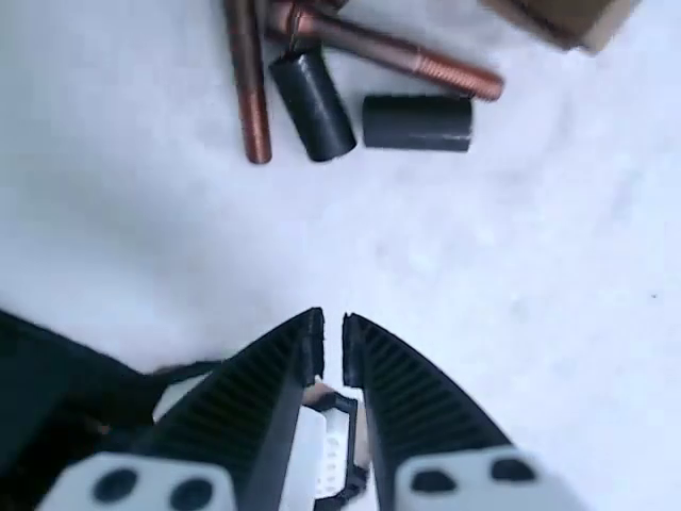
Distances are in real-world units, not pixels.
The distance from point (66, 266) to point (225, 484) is 17.8 cm.
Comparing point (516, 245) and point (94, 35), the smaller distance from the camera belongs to point (94, 35).
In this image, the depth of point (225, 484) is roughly 7.2 cm.
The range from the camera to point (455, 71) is 14.5 cm.
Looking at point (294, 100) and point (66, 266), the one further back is point (66, 266).
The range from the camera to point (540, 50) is 15.1 cm.
